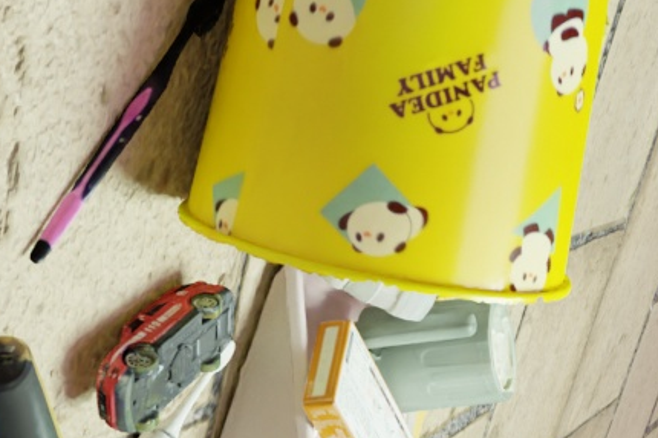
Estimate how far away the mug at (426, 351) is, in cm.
102.7
